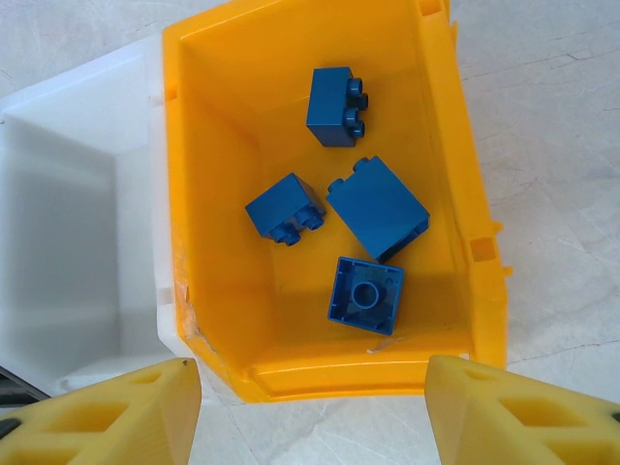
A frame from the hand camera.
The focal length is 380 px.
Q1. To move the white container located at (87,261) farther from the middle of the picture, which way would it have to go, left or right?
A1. left

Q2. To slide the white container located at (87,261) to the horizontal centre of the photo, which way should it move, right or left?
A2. right

